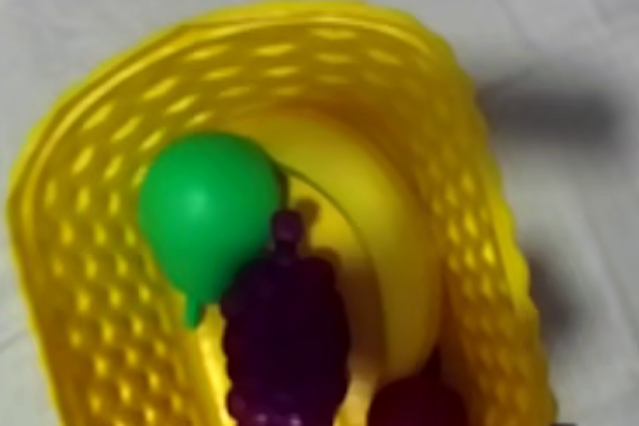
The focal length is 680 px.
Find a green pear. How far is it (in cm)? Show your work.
Position in the image: (205, 200)
Edges: (155, 262), (262, 150)
Span in pixels = √((262 − 155)² + (262 − 150)²) = 155 px
Real span ≈ 6.6 cm
Distance = focal length × real span ÷ span in pixels = 680 × 6.6 ÷ 155 = 29.0 cm
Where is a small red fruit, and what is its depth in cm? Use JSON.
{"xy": [419, 425], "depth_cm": 28.3}
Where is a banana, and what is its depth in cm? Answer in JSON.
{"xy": [392, 238], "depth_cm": 28.4}
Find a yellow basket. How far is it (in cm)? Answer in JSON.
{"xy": [80, 238], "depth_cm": 25.8}
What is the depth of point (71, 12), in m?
0.330
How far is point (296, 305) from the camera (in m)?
0.267
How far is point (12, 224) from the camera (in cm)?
22.8
